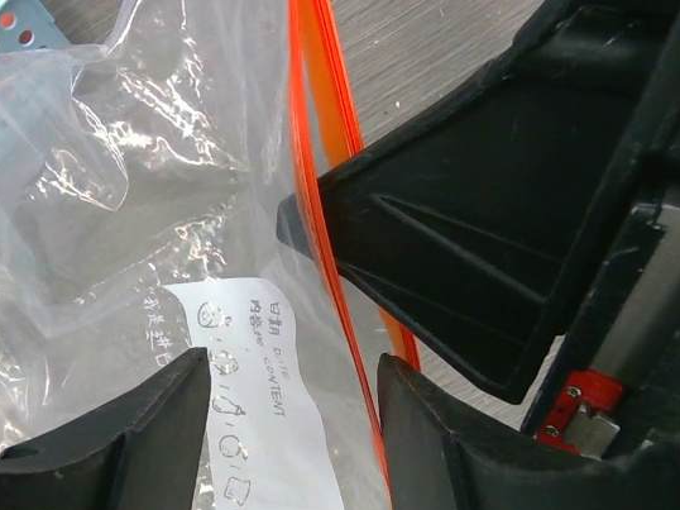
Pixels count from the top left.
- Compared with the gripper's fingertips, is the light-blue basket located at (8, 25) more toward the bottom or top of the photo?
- The light-blue basket located at (8, 25) is closer to the top edge than the gripper's fingertips.
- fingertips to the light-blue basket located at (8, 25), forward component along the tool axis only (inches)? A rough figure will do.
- Roughly 7 in.
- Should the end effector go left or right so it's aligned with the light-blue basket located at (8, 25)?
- That's left.
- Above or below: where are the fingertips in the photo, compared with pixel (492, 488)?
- In the photo, the fingertips are above pixel (492, 488).
